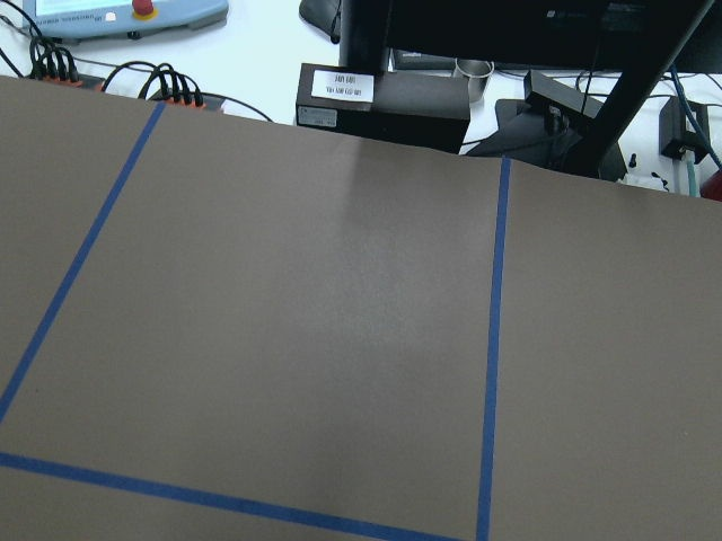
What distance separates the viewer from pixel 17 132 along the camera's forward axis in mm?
517

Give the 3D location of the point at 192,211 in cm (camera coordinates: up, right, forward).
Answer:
(5.5, -16.2, 49.8)

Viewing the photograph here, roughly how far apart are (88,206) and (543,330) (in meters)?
0.44

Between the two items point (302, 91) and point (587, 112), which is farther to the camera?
point (587, 112)

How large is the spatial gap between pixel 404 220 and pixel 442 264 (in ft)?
0.19

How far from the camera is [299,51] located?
74.6 centimetres

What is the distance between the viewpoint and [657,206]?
554 mm

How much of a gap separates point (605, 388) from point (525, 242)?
0.504ft

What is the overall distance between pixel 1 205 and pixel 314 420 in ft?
1.16

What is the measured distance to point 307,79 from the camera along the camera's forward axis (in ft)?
1.90

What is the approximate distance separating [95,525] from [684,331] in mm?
533

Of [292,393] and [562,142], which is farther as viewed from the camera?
[562,142]

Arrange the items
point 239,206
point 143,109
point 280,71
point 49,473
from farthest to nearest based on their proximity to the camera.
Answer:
1. point 280,71
2. point 143,109
3. point 239,206
4. point 49,473

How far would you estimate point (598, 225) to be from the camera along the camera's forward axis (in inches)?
21.14

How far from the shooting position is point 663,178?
0.69 m

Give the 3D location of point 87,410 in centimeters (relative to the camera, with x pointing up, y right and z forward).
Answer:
(-11.4, -21.9, 41.5)

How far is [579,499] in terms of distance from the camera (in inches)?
16.66

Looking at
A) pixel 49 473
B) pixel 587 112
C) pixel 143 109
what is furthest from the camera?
pixel 587 112

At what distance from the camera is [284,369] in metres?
0.44

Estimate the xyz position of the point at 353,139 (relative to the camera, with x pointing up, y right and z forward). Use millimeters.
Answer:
(138, -8, 553)

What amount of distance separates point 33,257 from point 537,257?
47.0 cm

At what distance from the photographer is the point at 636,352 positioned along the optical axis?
1.582 ft

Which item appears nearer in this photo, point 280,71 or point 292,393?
point 292,393
